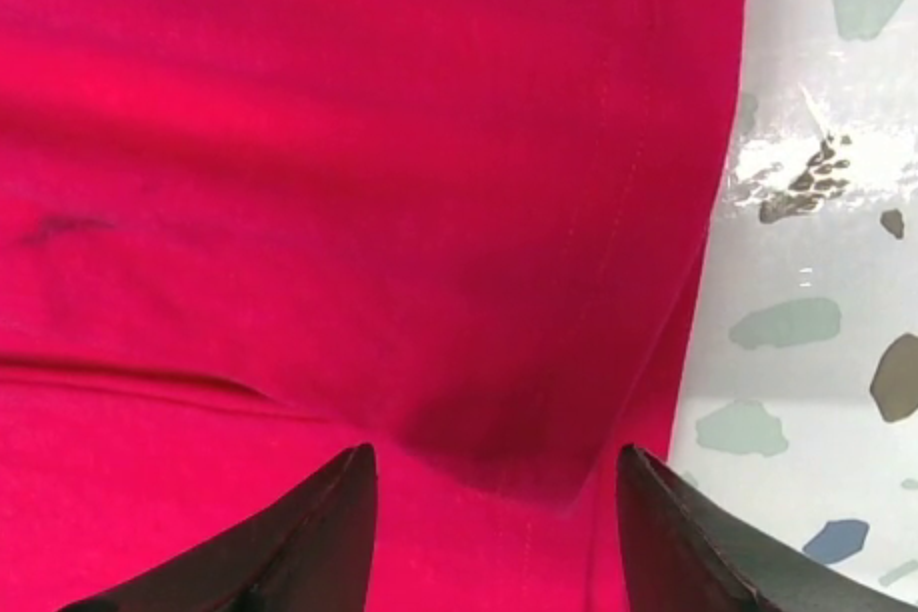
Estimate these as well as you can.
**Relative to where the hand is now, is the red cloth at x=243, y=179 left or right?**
Left

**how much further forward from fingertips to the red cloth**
0.034 m

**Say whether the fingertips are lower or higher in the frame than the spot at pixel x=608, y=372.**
Lower

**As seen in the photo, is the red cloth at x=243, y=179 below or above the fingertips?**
Above

